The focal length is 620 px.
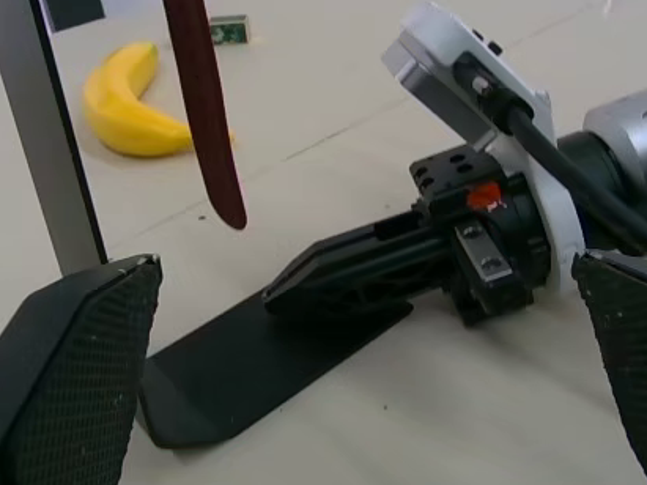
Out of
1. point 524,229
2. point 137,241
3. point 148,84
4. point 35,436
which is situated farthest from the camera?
point 148,84

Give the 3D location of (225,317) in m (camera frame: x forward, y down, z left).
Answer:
(0.272, 0.032, 0.043)

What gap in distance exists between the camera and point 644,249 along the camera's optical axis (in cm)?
18.7

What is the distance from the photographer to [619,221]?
0.19m

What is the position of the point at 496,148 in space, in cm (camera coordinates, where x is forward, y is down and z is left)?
(23.2, -3.6, -6.5)

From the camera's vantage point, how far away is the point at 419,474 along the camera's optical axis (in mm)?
206

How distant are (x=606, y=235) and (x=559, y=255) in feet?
0.06

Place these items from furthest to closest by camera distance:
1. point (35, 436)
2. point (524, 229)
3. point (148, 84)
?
point (148, 84) → point (524, 229) → point (35, 436)

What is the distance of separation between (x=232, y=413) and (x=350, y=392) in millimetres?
45

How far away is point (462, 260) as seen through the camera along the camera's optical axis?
0.748 ft

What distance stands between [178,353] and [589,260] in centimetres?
19.1

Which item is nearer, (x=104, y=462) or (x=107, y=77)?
(x=104, y=462)

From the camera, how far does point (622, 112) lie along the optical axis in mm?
234

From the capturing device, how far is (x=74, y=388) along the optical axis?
0.229 ft

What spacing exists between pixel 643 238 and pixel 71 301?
16.9cm

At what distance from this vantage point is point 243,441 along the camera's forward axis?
0.22 m

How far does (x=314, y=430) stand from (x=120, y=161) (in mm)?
251

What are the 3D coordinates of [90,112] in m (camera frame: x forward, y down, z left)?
(0.414, -0.088, 0.158)

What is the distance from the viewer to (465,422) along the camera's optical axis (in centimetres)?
22.1

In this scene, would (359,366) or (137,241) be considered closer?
(359,366)

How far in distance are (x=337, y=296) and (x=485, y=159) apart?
80 millimetres

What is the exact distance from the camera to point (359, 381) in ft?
0.79

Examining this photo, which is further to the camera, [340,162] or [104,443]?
[340,162]
